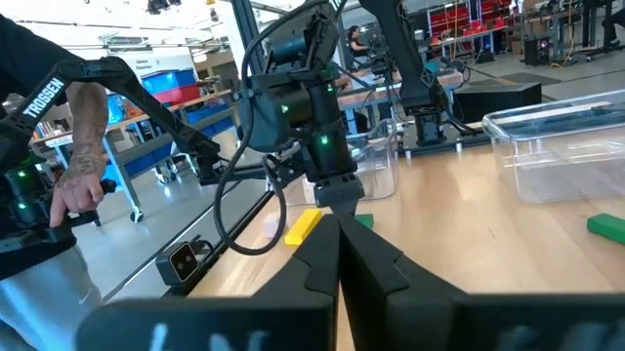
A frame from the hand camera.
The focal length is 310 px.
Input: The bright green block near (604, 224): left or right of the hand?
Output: Right
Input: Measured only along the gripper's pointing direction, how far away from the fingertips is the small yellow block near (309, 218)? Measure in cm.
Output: Approx. 35.6 cm
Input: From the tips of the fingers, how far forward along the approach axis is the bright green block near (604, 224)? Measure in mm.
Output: Approx. 192 mm
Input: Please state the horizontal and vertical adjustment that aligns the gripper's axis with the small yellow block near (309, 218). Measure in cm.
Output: 1.3 cm to the left, 19.5 cm down
